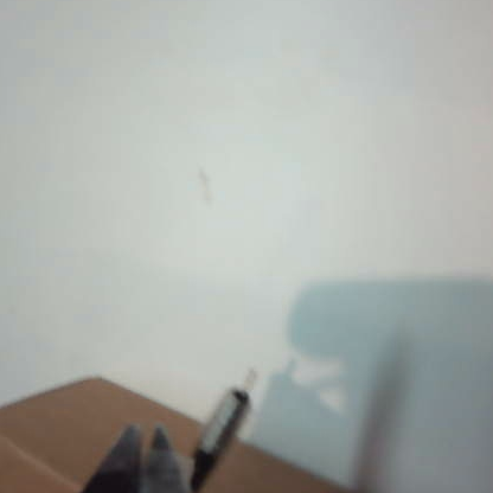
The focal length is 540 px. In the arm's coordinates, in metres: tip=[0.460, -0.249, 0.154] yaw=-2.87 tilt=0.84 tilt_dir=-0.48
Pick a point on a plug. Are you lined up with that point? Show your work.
Plug: at (223, 424)
Spot straight below the gripper: (380, 356)
Gap right in the picture: about -0.019 m
Gap up in the picture: about -0.012 m
Picture right, in the arm's axes = (cos(yaw), sin(yaw)) = (cos(-2.87), sin(-2.87)) = (-0.963, -0.268)
Picture up, in the arm's axes = (-sin(yaw), cos(yaw)) = (0.268, -0.963)
Move = gap right * picture right + gap up * picture up = -0.019 * (-0.963, -0.268) + (-0.012) * (0.268, -0.963) = (0.015, 0.017) m
Target = tip + move = (0.460, -0.249) + (0.015, 0.017) = (0.475, -0.232) m
Length of the move = sqrt(0.015^2 + 0.017^2) = 0.023 m
Lined up (within 0.02 m)? 0.023 >= 0.02, so no
